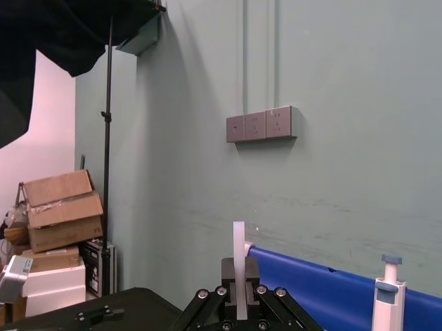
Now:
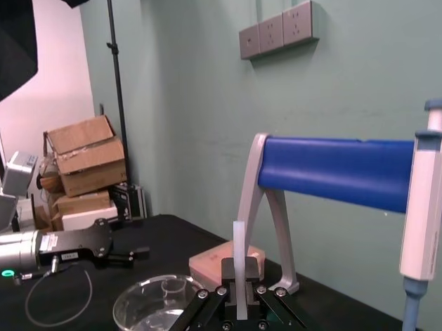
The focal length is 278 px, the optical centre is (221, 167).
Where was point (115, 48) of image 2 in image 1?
[109, 116]
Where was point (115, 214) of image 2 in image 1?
[83, 274]
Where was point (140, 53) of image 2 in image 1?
[130, 117]
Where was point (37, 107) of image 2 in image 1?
[16, 153]
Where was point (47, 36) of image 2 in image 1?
[39, 87]
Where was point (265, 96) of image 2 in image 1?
[246, 177]
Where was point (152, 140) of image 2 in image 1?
[132, 200]
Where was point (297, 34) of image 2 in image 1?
[278, 131]
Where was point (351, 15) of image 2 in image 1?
[323, 123]
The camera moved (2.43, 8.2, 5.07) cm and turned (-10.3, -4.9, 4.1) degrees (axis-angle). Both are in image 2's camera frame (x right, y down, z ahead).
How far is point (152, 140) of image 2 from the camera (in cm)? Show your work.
Same point in image 1: (132, 200)
Lens distortion: small
With the camera's turn undone = (132, 200) rotated by (10.3, 4.9, -4.1) degrees = (159, 155)
Parallax in y = 155 - 140 = 15 px
Pixels from centre = 155 - 167 = -12 px
Depth = (focal length * move down - pixels from centre * move ahead) / parallax = (278 * 8.2 - (-12) * 5.07) / 15 = (2279.6 - (-60.84)) / 15 = 2340.44 / 15 = 156.0 cm
